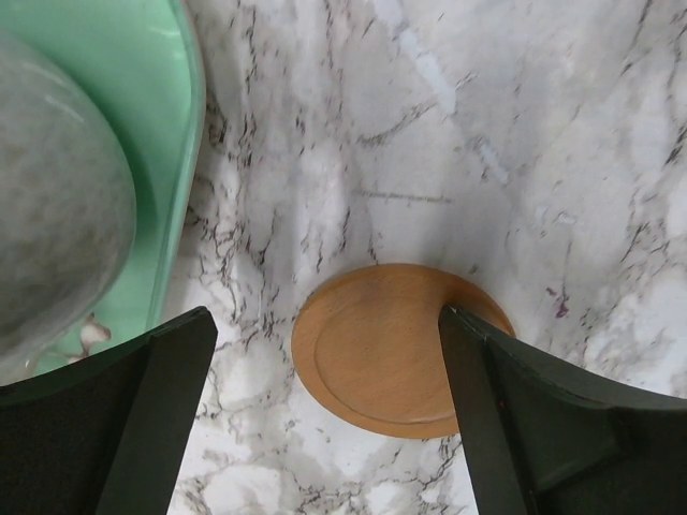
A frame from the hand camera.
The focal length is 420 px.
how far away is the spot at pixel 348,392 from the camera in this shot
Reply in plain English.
Looking through the camera, the spot at pixel 348,392 is about 17.7 cm away.

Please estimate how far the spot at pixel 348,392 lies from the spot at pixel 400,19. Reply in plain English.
The distance separating the spot at pixel 348,392 and the spot at pixel 400,19 is roughly 13.7 cm.

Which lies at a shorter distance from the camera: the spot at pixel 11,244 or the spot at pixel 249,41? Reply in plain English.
Out of the spot at pixel 11,244 and the spot at pixel 249,41, closest to the camera is the spot at pixel 11,244.

